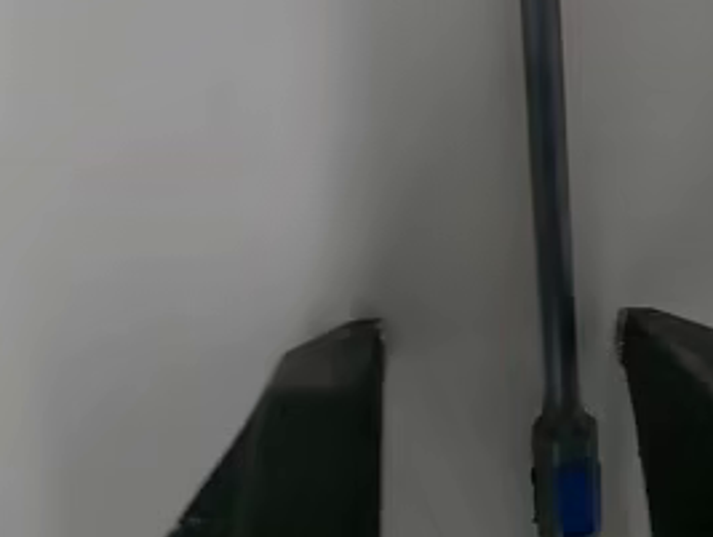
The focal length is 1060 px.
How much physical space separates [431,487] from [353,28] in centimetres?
4.7

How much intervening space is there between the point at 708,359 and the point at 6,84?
64 millimetres

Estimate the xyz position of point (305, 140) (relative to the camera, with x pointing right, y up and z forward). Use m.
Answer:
(-0.005, 0.012, 0.096)

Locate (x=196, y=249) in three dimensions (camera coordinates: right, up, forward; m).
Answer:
(-0.015, 0.002, 0.099)

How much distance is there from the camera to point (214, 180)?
0.317 feet

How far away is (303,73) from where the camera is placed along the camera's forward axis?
0.09 m

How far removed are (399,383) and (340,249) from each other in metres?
0.01

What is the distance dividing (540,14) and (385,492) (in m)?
0.05

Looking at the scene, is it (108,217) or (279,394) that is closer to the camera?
(279,394)

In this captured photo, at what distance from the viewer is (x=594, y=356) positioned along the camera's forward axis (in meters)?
0.10

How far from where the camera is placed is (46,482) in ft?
0.34

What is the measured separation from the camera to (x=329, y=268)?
10.0 centimetres

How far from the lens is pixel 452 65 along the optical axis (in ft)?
0.31

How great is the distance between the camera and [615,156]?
0.10 m

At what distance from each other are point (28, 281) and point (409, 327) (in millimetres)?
36

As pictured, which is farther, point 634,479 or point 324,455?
point 634,479

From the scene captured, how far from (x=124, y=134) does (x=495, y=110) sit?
0.03 metres

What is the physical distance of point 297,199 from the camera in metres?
0.10

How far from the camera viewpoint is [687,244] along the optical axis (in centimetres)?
10.0

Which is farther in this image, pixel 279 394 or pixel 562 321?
pixel 562 321

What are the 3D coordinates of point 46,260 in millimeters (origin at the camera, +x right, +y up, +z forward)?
(-29, 1, 98)
